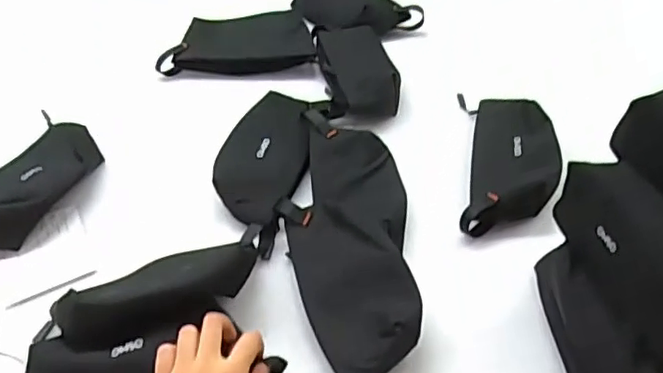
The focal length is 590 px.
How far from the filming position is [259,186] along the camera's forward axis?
2.178 ft

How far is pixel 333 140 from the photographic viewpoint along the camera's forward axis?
67.9 centimetres

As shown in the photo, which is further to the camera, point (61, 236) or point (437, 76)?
point (437, 76)

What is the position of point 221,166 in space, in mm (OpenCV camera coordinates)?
(-125, -23, 664)

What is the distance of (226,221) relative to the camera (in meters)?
0.655

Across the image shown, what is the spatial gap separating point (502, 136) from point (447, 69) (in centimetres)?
17.1

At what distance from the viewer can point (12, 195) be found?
2.069 feet

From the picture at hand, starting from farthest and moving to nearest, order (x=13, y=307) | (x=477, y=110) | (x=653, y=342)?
(x=477, y=110) > (x=13, y=307) > (x=653, y=342)

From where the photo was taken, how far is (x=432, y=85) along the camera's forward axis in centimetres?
79.9

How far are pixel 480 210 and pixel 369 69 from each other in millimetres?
261

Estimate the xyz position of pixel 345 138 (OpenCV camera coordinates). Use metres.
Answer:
(0.016, -0.056, 0.683)

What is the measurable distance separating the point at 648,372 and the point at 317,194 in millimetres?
354

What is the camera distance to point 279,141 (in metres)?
0.696

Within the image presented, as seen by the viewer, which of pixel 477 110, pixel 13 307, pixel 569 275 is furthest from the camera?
pixel 477 110

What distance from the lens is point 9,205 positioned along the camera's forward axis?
2.040 ft

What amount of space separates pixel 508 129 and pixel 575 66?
151 millimetres

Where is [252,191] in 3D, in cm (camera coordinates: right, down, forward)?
(-8.8, 0.5, 65.9)

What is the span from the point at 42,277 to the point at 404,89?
493mm

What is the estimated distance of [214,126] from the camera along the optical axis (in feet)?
2.493

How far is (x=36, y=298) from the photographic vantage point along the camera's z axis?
0.598 meters

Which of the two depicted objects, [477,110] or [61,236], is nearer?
[61,236]

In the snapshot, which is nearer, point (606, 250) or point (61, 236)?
point (606, 250)

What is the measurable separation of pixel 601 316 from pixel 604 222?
3.10 inches
